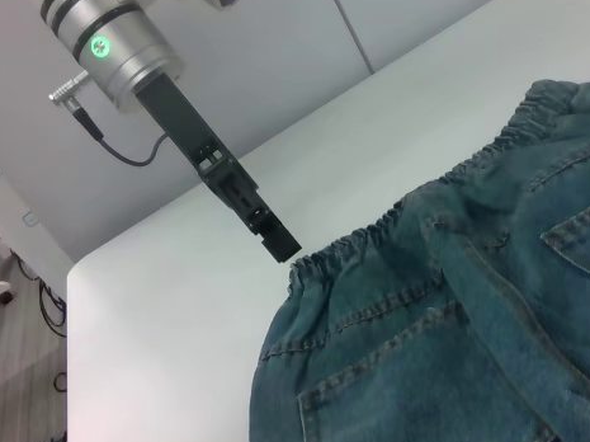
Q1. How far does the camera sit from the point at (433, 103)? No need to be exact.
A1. about 72 cm

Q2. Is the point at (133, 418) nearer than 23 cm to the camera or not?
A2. nope

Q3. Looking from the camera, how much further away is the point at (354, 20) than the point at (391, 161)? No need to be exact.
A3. about 18 cm

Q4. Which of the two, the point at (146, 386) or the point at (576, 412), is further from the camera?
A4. the point at (146, 386)

